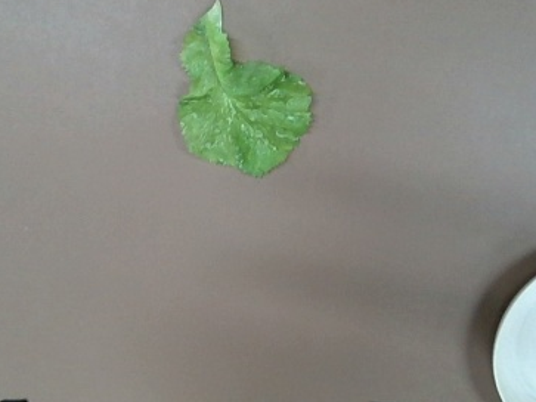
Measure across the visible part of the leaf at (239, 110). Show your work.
True span ~ 14.3 cm
Endpoints: (182, 55), (287, 155)
Span in the image = sqrt((287 - 182)**2 + (155 - 55)**2) = 145 px
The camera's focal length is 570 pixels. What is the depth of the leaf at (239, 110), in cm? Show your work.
Distance from the camera = focal length * true span / span in the image = 570 * 14.3 / 145 = 56.2 cm
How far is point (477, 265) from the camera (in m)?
0.605
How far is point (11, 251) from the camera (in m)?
0.610
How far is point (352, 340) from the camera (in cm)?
62.6
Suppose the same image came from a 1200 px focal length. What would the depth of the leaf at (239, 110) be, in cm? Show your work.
Distance from the camera = focal length * true span / span in the image = 1200 * 14.3 / 145 = 118.3 cm
